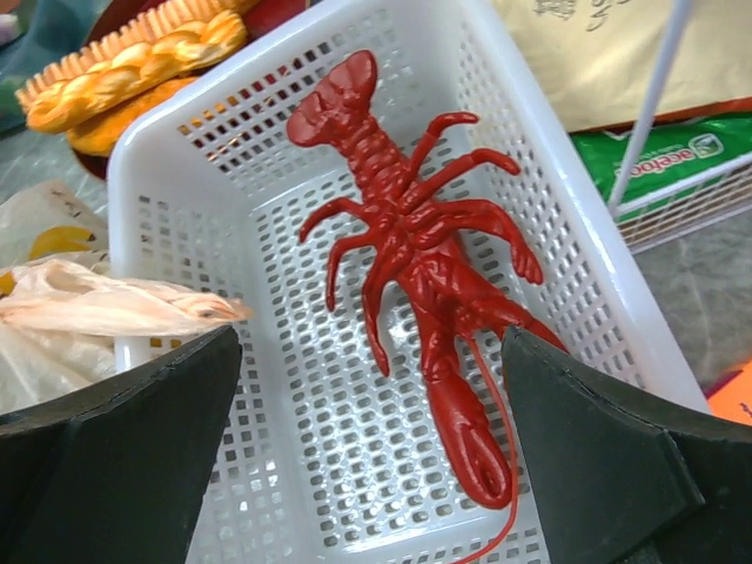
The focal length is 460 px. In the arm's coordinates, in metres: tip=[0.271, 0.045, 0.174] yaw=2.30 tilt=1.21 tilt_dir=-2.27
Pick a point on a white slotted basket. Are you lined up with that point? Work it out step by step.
White slotted basket: at (333, 472)
Going straight down, the gripper lands at: (464, 380)
Offset right in the picture ≈ -0.095 m
Offset up in the picture ≈ -0.056 m
Picture right, in the arm's axes = (cos(yaw), sin(yaw)) = (cos(2.30), sin(2.30)) = (-0.666, 0.746)
Picture up, in the arm's axes = (-sin(yaw), cos(yaw)) = (-0.746, -0.666)
Move = offset right * picture right + offset up * picture up = -0.095 * (-0.666, 0.746) + (-0.056) * (-0.746, -0.666) = (0.105, -0.034) m
Target = tip + move = (0.271, 0.045) + (0.105, -0.034) = (0.376, 0.011) m
Length of the move = sqrt(0.105^2 + (-0.034)^2) = 0.110 m
Lined up (within 0.02 m)? 0.110 >= 0.02, so no
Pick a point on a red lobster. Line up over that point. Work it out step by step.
Red lobster: at (414, 228)
Going straight down, the gripper lands at: (464, 380)
Offset right in the picture ≈ -0.019 m
Offset up in the picture ≈ 0.088 m
Picture right, in the arm's axes = (cos(yaw), sin(yaw)) = (cos(2.30), sin(2.30)) = (-0.666, 0.746)
Picture up, in the arm's axes = (-sin(yaw), cos(yaw)) = (-0.746, -0.666)
Move = offset right * picture right + offset up * picture up = -0.019 * (-0.666, 0.746) + 0.088 * (-0.746, -0.666) = (-0.053, -0.073) m
Target = tip + move = (0.271, 0.045) + (-0.053, -0.073) = (0.218, -0.028) m
Length of the move = sqrt((-0.053)^2 + (-0.073)^2) = 0.090 m
Lined up before moving (within 0.02 m)? 0.090 >= 0.02, so no
